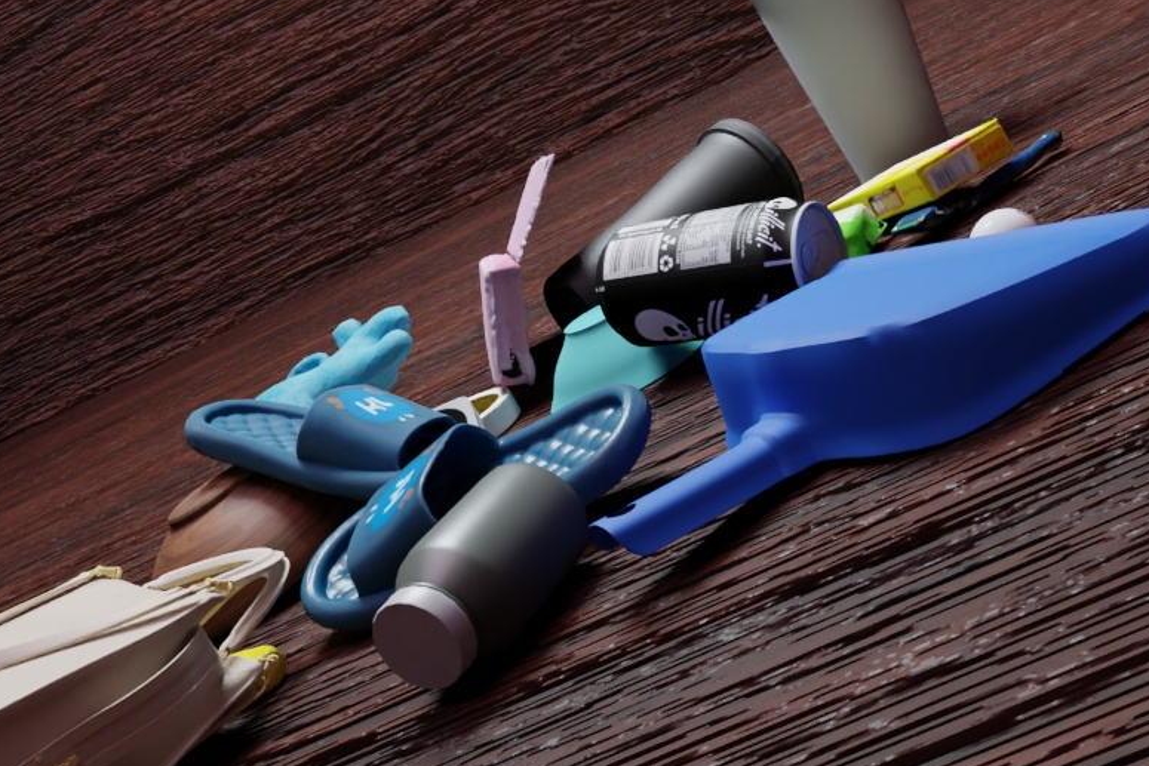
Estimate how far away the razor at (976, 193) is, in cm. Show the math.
Edge pixels: (889, 235), (1062, 136)
Physical size parallel to the image plane ≈ 13.3 cm
Apparent size = √((1062 − 889)² + (235 − 136)²) = 199 px
Focal length ≈ 1360 px
Distance = focal length × physical size ÷ apparent size = 1360 × 13.3 ÷ 199 = 90.9 cm
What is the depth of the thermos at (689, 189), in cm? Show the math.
Edge pixels: (543, 293), (791, 161)
Physical size parallel to the image plane ≈ 22.1 cm
Apparent size = √((791 − 543)² + (293 − 161)²) = 281 px
Distance = focal length × physical size ÷ apparent size = 1360 × 22.1 ÷ 281 = 107.0 cm
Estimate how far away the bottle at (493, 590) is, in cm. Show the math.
Edge pixels: (565, 481), (390, 669)
Physical size parallel to the image plane ≈ 11.4 cm
Apparent size = √((565 − 390)² + (669 − 481)²) = 257 px
Distance = focal length × physical size ÷ apparent size = 1360 × 11.4 ÷ 257 = 60.3 cm
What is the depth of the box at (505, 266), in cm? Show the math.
Edge pixels: (536, 161), (515, 387)
Physical size parallel to the image plane ≈ 18.1 cm
Apparent size = √((536 − 515)² + (387 − 161)²) = 227 px
Distance = focal length × physical size ÷ apparent size = 1360 × 18.1 ÷ 227 = 108.4 cm
